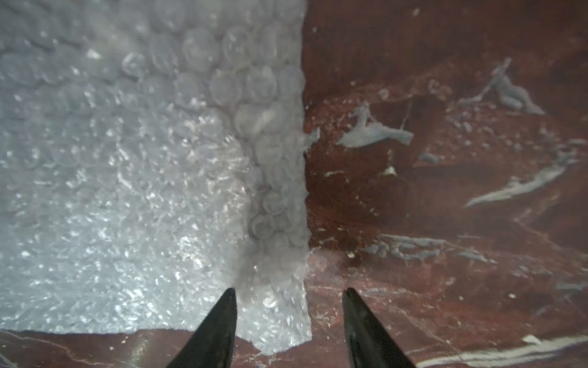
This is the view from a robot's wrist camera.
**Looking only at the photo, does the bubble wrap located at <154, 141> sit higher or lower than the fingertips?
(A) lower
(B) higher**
B

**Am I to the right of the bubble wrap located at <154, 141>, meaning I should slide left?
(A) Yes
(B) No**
A

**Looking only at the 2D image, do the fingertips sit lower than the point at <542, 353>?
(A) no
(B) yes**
A

